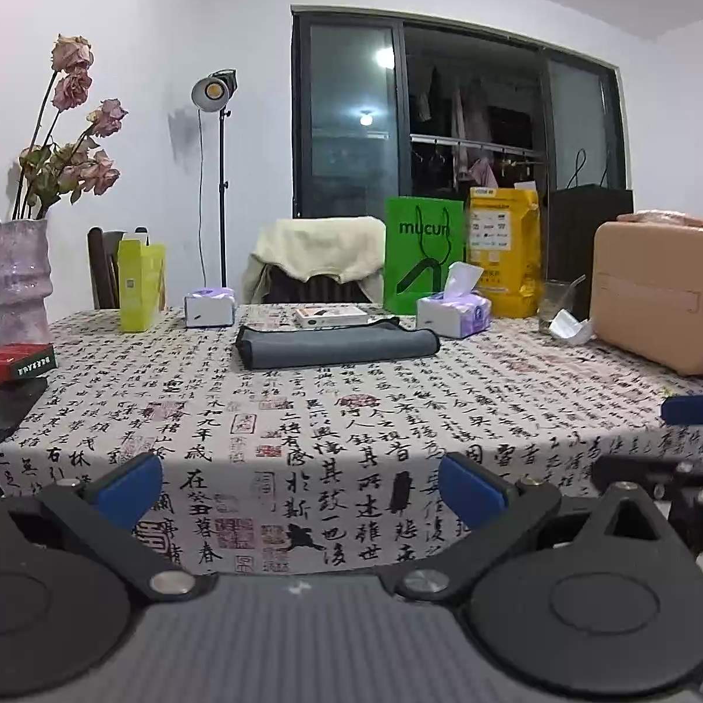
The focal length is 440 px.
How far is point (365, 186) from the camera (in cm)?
245.2
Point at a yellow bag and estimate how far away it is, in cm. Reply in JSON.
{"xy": [502, 217], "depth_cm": 92.0}
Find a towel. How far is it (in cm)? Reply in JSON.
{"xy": [343, 249], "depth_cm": 181.9}
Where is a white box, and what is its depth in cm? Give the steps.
Location: (211, 306)
Edge pixels: (184, 308), (235, 307)
Apparent size = √((235 − 184)² + (308 − 307)²) = 51 px
Actual size ≈ 10.3 cm
Distance from the camera = focal length × actual size / apparent size = 440 × 10.3 / 51 = 88.9 cm
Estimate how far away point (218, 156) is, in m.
2.050
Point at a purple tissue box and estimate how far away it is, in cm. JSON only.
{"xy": [460, 317], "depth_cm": 73.8}
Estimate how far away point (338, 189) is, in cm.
245.4
